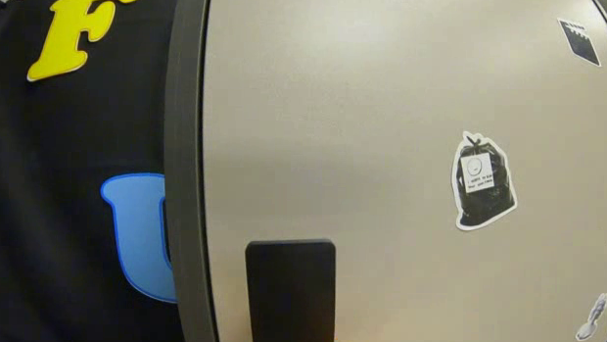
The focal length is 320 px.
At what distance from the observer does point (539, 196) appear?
15.2cm

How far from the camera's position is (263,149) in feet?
0.459

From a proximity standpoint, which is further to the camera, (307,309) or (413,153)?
(413,153)

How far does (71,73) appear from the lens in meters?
0.559

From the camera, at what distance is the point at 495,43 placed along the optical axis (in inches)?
6.13

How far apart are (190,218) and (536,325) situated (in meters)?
0.229

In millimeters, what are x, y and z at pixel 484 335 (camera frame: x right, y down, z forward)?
(110, 107, 145)

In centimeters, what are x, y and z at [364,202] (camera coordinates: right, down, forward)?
(2.8, 1.6, 14.2)

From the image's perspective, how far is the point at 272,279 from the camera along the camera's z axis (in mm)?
105

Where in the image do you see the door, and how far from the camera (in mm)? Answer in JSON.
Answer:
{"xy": [409, 147], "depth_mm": 146}

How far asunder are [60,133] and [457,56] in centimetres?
71.5

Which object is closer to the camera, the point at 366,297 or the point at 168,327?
the point at 366,297

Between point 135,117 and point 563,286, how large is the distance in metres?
0.712

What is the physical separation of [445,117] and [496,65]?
0.060 metres

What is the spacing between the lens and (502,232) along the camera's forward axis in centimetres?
14.7

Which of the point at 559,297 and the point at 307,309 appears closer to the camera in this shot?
the point at 307,309

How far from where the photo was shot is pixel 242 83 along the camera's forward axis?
14.1 centimetres

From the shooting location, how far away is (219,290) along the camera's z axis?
0.133 meters
